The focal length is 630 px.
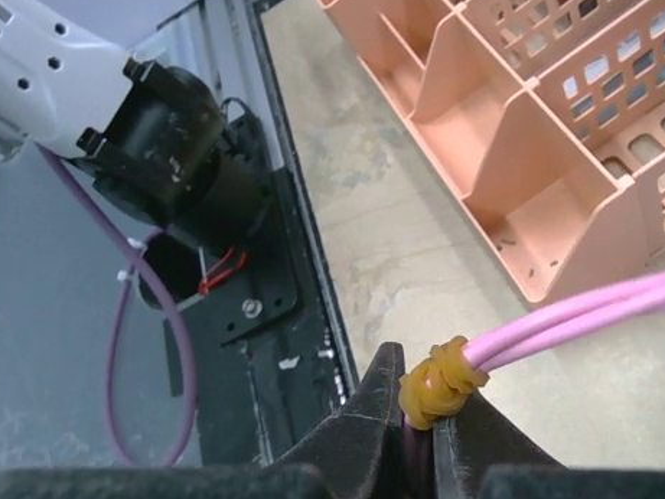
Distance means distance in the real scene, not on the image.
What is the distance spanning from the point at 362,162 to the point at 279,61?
0.163 metres

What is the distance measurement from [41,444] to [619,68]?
48.9cm

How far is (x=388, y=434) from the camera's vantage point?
8.9 cm

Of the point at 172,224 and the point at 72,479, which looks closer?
the point at 72,479

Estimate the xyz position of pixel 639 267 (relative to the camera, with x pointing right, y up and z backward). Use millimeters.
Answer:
(172, -10, -331)

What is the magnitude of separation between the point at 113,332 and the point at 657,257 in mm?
405

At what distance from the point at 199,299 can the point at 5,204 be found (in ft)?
1.060

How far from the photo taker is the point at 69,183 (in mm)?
415

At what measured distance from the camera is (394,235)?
0.433 metres

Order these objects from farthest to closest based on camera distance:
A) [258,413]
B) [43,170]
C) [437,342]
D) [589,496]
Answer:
[43,170] → [258,413] → [437,342] → [589,496]

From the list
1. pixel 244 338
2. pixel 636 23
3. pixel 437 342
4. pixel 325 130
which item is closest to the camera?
pixel 636 23

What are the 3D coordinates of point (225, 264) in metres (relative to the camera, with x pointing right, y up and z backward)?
(-0.077, -0.012, -0.483)

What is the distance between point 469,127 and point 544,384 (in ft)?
0.570

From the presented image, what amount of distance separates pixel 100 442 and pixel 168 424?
0.063 metres

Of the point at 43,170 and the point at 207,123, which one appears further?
the point at 43,170

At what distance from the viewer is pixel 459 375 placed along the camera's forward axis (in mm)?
95

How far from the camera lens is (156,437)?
452 millimetres

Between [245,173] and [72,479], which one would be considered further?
[245,173]

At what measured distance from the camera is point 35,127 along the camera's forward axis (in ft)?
1.181

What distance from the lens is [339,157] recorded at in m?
0.494

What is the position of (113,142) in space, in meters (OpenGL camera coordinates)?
(-0.121, 0.059, -0.377)

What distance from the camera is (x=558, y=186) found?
0.372m

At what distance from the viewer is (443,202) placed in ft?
1.392
